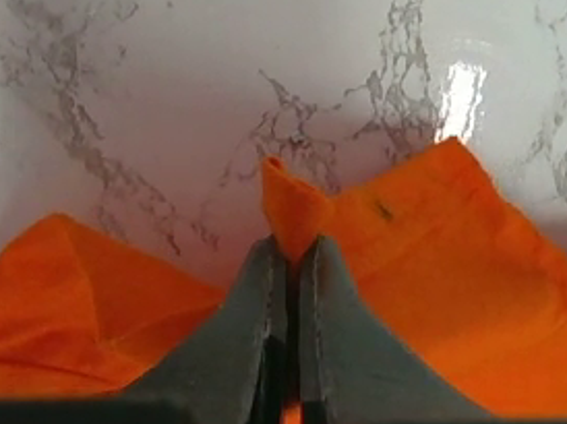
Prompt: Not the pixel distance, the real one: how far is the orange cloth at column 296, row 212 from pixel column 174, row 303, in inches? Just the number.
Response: 4.2

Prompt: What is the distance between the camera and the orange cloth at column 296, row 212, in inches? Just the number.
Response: 5.6

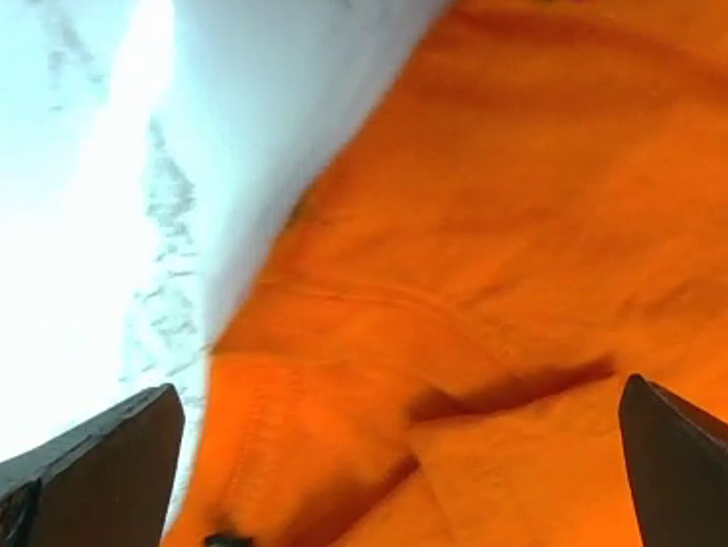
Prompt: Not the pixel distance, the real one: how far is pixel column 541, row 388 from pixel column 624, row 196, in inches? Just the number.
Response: 2.2

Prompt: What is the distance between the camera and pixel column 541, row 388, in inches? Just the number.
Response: 7.9

